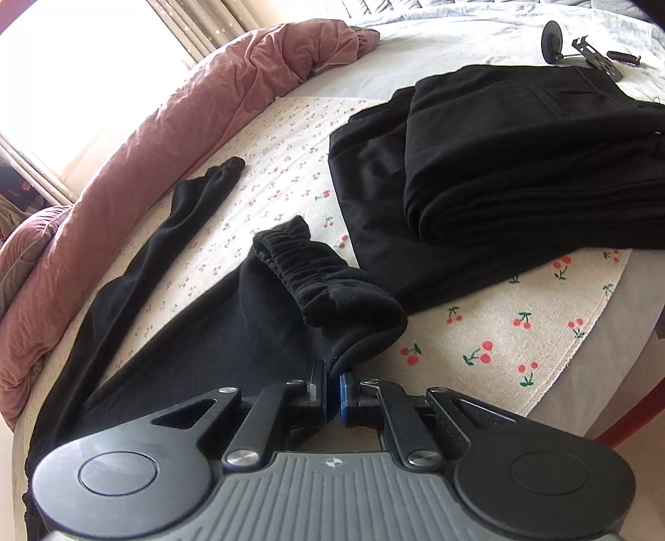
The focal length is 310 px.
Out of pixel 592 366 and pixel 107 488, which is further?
pixel 592 366

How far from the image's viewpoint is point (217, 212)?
14.91 inches

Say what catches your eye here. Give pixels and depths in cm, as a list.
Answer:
- quilt [125, 167]: 54.8 cm

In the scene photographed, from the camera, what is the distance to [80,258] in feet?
1.76

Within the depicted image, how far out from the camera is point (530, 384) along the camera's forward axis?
0.12 meters

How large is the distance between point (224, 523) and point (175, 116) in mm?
798

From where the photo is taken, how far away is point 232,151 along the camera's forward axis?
1.797ft

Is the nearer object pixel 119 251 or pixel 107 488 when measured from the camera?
pixel 107 488

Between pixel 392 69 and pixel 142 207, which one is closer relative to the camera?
pixel 392 69

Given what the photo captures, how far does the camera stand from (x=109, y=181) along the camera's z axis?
0.54 meters

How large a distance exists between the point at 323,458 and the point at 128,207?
74.9 centimetres

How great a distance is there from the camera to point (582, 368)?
0.11 m

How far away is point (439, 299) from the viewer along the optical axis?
0.16 m

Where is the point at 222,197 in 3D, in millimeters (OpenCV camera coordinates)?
(-160, -132, 393)

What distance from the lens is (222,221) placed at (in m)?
0.35

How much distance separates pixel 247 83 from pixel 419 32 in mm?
460

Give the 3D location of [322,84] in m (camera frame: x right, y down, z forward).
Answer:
(-0.035, -0.452, 0.562)

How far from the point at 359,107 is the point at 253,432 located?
425mm
